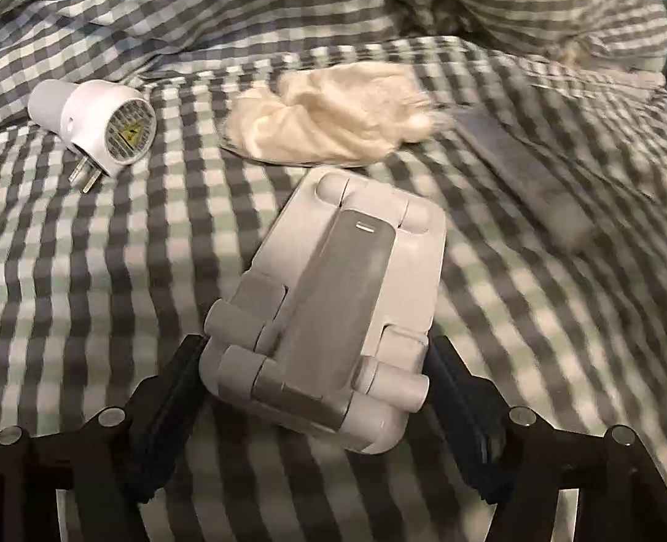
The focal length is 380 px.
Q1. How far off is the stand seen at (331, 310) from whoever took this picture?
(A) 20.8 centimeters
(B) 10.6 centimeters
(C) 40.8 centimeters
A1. (B) 10.6 centimeters

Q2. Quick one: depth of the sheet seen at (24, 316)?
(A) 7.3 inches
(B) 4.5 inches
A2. (B) 4.5 inches

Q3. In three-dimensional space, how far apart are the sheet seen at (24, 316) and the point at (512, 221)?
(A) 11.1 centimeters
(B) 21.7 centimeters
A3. (B) 21.7 centimeters

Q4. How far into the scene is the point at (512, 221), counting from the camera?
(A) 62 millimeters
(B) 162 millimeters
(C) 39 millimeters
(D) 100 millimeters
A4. (B) 162 millimeters

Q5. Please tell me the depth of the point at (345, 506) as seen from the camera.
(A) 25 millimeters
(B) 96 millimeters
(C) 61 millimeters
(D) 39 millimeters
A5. (B) 96 millimeters

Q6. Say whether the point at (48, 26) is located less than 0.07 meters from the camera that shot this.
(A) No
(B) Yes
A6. (A) No

